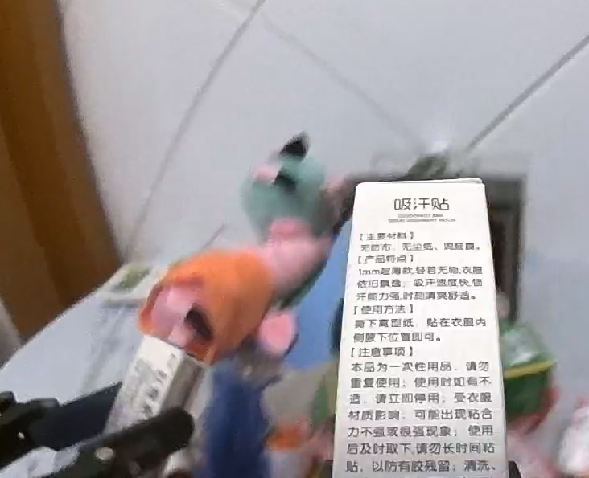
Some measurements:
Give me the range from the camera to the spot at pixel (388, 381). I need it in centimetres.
Roughly 9.7 cm from the viewpoint.
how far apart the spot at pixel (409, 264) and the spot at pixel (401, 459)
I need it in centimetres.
My estimate is 4.6 cm.
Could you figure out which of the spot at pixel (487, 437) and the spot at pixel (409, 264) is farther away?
Farther: the spot at pixel (409, 264)
